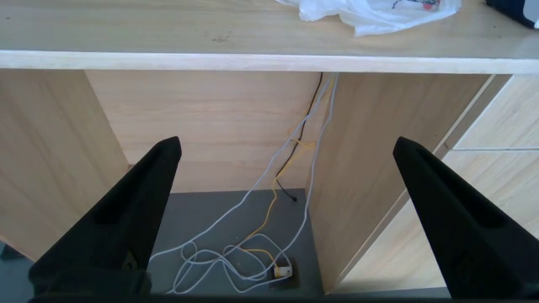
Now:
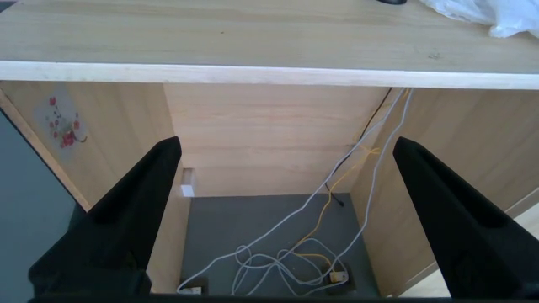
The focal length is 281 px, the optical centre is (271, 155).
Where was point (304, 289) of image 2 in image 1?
[246, 284]
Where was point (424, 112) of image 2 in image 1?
[346, 104]
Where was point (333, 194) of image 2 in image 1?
[287, 190]
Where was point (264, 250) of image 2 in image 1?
[210, 245]
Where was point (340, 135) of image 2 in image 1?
[280, 130]
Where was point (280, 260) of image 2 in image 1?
[225, 255]
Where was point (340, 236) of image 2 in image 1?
[289, 232]
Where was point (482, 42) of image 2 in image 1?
[277, 25]
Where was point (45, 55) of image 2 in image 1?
out of view
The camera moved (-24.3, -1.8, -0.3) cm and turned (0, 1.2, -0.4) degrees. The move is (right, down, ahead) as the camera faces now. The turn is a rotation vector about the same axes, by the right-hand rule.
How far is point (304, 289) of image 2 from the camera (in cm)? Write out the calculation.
Same point in image 1: (246, 284)
Lens distortion: small
Corrected for the turn = (246, 284) rotated by (0, -1.2, 0.4) degrees = (239, 284)
Parallax in x = 239 - 304 = -65 px
Pixels from centre = 239 - 271 = -32 px
Depth = (focal length * move right - pixels from centre * move ahead) / parallax = (281 * (-24.3) - (-32) * (-0.3)) / (-65) = (-6828.3 - 9.6) / (-65) = -6837.9 / (-65) = 105.2 cm
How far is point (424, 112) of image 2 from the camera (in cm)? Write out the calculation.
Same point in image 1: (346, 104)
Lens distortion: small
Corrected for the turn = (346, 104) rotated by (0, -1.2, 0.4) degrees = (340, 105)
Parallax in x = 340 - 424 = -84 px
Pixels from centre = 340 - 271 = 69 px
Depth = (focal length * move right - pixels from centre * move ahead) / parallax = (281 * (-24.3) - 69 * (-0.3)) / (-84) = (-6828.3 - (-20.7)) / (-84) = -6807.6 / (-84) = 81.0 cm
